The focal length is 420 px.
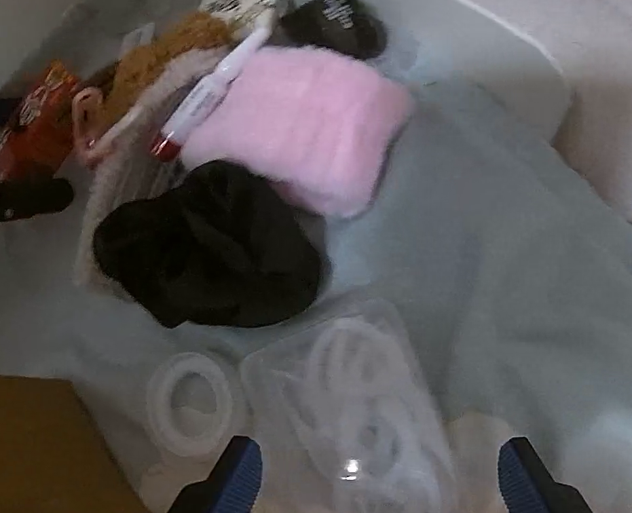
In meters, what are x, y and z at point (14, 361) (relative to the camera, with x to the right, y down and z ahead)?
(-0.252, 0.071, 0.272)

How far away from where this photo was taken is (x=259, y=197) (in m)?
0.181

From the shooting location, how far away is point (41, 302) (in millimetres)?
280

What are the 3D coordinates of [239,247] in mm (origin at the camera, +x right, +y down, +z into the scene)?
(-33, -4, 179)

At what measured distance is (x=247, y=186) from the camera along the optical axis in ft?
0.592

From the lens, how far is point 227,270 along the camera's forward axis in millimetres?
180

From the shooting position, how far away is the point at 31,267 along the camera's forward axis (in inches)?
11.75

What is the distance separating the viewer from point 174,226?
18.4 centimetres

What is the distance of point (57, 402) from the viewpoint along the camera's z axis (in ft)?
0.669

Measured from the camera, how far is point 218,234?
0.179 metres

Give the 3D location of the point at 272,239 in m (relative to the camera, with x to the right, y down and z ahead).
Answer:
(-0.019, -0.007, 0.180)

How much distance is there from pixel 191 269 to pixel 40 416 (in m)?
0.123

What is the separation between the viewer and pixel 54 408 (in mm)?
197
